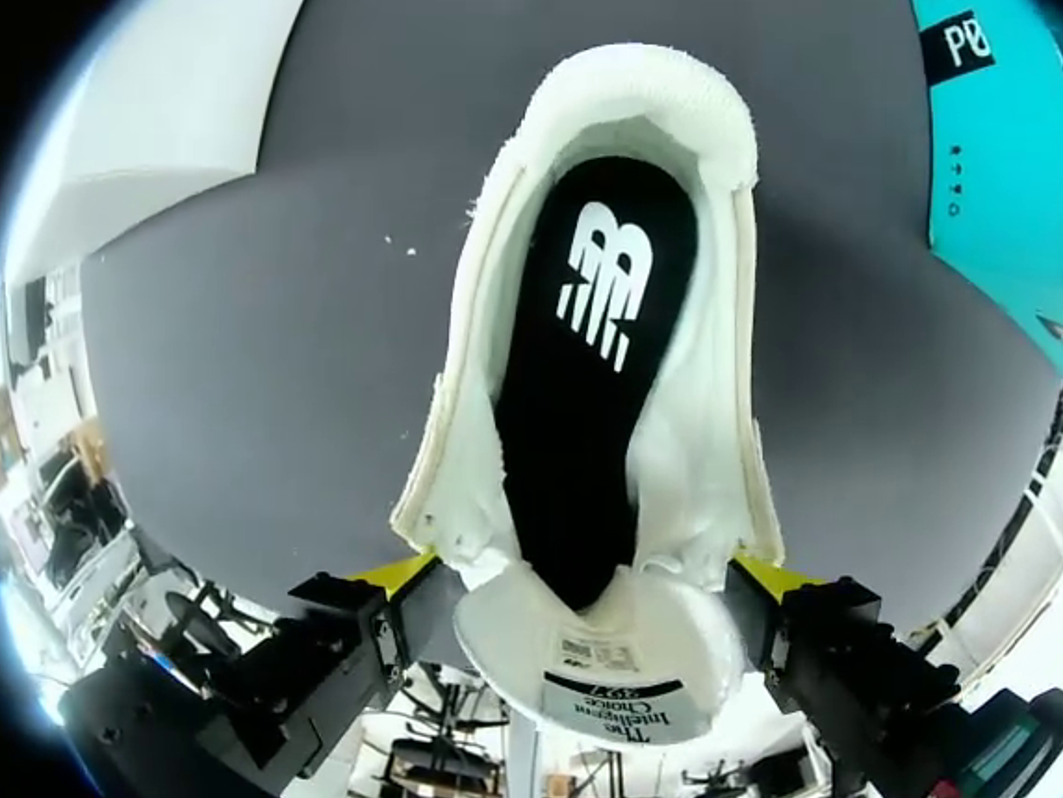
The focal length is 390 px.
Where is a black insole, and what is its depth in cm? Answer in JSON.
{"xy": [614, 227], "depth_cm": 12.4}
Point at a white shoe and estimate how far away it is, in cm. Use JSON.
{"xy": [603, 329], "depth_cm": 14.2}
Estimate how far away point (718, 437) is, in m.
0.11
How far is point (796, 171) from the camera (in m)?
0.15
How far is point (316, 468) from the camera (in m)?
0.21
